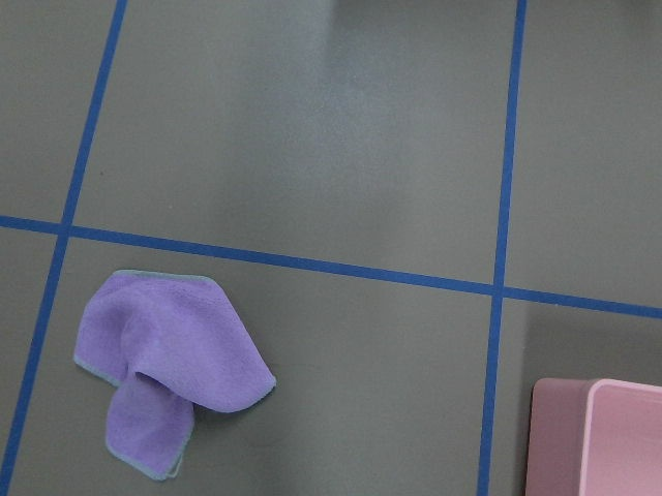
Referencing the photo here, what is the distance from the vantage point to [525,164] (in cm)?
47.0

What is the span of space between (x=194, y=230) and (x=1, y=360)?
7.77 inches

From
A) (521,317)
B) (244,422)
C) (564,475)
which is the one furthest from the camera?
(521,317)

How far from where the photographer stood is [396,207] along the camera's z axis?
455 mm

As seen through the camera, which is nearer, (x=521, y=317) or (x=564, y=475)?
(x=564, y=475)

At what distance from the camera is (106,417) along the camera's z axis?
0.41 m

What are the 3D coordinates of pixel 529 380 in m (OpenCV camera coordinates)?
(0.179, 0.123, 0.436)

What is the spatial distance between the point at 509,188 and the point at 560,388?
18.9cm

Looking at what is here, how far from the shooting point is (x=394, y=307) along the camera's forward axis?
0.44 meters

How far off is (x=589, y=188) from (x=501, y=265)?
0.12 meters

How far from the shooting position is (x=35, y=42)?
0.46m

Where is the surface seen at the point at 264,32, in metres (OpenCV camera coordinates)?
(-0.068, -0.213, 0.476)

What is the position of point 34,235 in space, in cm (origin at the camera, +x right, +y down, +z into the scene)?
(-26.8, -1.0, 43.0)

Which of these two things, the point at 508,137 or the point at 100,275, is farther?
the point at 508,137

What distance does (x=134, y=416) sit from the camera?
1.239 feet

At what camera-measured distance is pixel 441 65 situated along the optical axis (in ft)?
1.58

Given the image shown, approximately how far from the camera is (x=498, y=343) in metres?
0.44

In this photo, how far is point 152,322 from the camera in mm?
354

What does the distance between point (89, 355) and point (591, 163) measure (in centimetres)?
50.1

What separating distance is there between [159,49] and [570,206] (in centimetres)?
42.8

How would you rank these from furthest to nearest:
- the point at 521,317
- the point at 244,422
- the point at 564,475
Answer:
the point at 521,317
the point at 244,422
the point at 564,475

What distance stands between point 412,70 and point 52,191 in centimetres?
36.1

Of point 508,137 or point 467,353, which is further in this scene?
point 508,137
